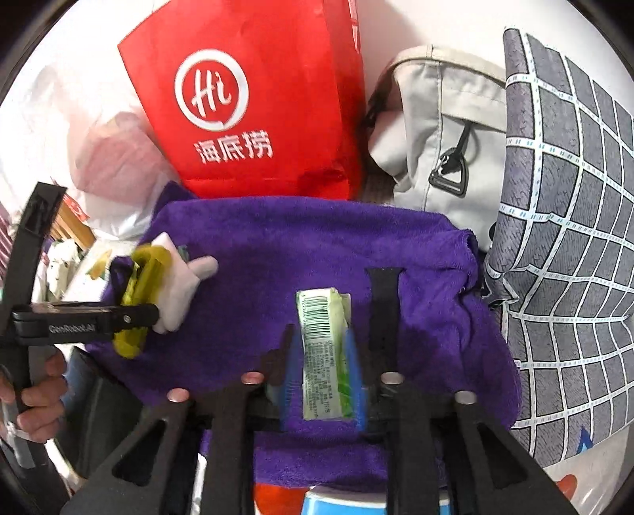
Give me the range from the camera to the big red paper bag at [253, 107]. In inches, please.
~6.6in

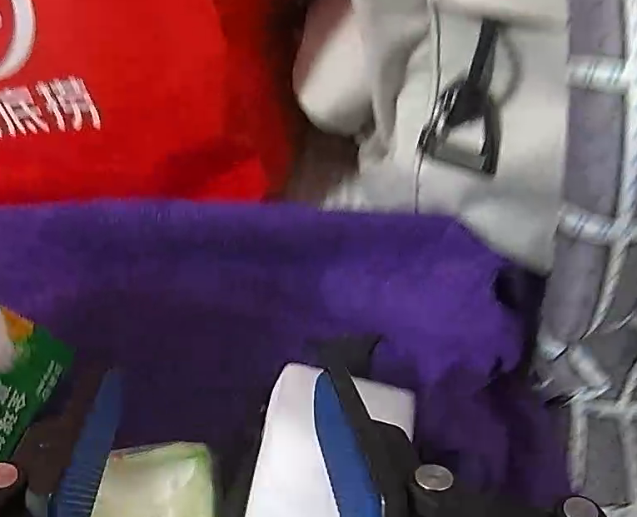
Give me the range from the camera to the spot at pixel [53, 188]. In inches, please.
~10.0in

